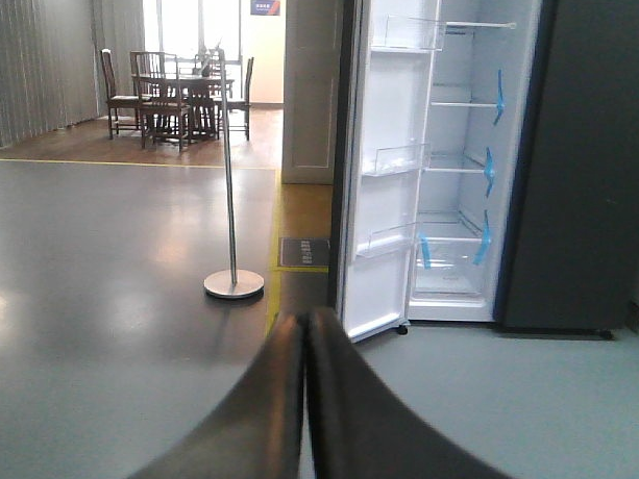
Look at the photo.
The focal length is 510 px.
Of the two, the spot at pixel (266, 237) and the spot at pixel (148, 346), the farther is the spot at pixel (266, 237).
In this image, the spot at pixel (113, 285) is behind the spot at pixel (257, 342) by roughly 1.4 feet.
The depth of the spot at pixel (191, 211) is 11.5 feet.
From the lens, the spot at pixel (482, 282) is about 6.9 feet away.
The spot at pixel (333, 462) appears at a camera distance of 0.2 feet.
The distance of the spot at pixel (266, 237) from the spot at pixel (113, 285) is about 3.2 feet.
